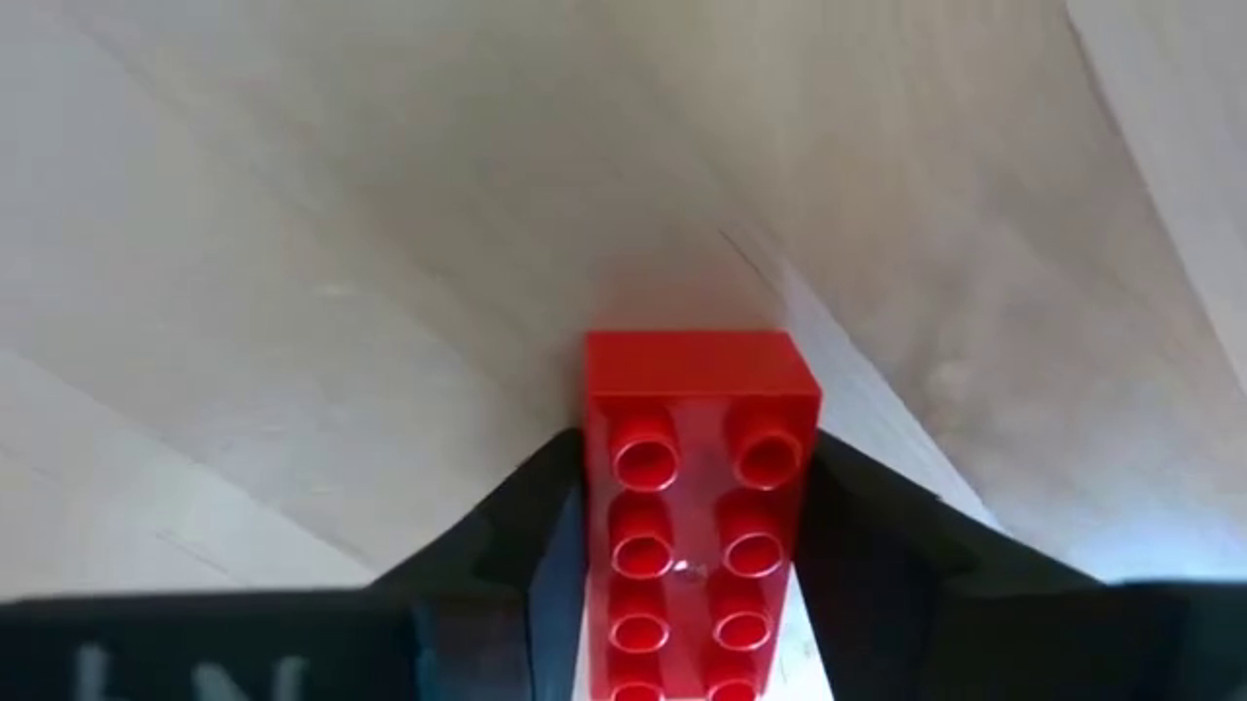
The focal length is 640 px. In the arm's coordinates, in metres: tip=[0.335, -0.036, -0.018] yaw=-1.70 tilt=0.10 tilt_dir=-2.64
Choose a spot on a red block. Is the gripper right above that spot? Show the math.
Red block: pixel (704, 398)
Where the gripper would land: (683, 454)
Error right in the picture ≈ -0.001 m
Error up in the picture ≈ 0.022 m
Picture right, in the arm's axes = (cos(yaw), sin(yaw)) = (cos(-1.70), sin(-1.70)) = (-0.129, -0.992)
Picture up, in the arm's axes = (-sin(yaw), cos(yaw)) = (0.992, -0.129)
Move = error right * picture right + error up * picture up = -0.001 * (-0.129, -0.992) + 0.022 * (0.992, -0.129) = (0.022, -0.002) m
Goal = tip + move = (0.335, -0.036) + (0.022, -0.002) = (0.357, -0.038) m
Distance to move = sqrt(0.022^2 + (-0.002)^2) = 0.022 m
Lined up (within 0.02 m)? 0.022 >= 0.02, so no
